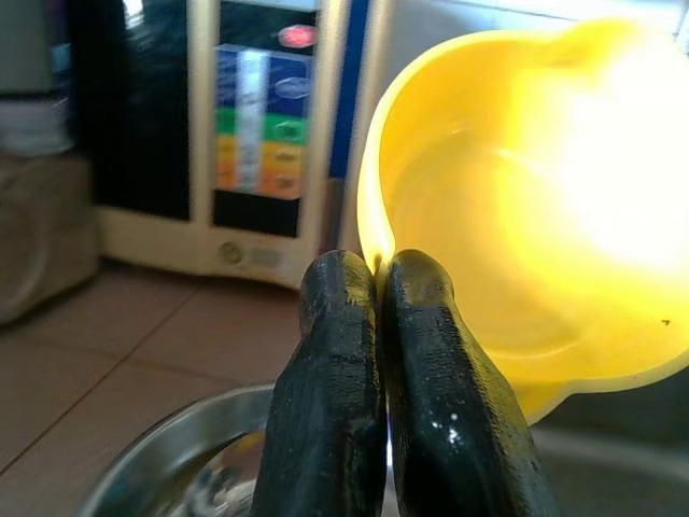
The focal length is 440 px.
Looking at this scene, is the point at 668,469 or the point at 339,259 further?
the point at 668,469

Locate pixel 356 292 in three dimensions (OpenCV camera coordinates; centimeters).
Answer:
(0.2, 0.6, 7.8)

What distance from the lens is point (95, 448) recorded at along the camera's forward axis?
22.0 centimetres

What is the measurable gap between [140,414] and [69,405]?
4.0 centimetres

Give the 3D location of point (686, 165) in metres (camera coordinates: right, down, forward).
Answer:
(0.116, -0.031, 0.146)

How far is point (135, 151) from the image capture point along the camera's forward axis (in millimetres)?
328

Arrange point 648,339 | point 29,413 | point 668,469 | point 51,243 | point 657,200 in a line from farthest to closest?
point 668,469
point 51,243
point 29,413
point 657,200
point 648,339

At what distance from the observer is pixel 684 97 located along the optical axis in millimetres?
142

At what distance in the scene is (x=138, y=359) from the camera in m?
0.29

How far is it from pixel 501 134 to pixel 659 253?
7.0cm

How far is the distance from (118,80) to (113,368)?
0.20 metres

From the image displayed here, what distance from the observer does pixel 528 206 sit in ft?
0.55

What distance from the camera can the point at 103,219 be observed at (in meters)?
0.35

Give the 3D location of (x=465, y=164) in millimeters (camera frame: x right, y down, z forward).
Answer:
(45, -36, 165)

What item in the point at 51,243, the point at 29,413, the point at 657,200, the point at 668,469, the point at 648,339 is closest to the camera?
the point at 648,339

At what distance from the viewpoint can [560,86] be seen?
0.16 m

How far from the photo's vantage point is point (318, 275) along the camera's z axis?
0.285 ft

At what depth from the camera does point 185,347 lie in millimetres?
304

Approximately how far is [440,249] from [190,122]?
24.1cm

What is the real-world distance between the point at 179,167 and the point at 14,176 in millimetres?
102

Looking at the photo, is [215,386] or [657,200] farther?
[215,386]

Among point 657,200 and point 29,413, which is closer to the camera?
point 657,200

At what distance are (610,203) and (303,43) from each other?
0.728ft
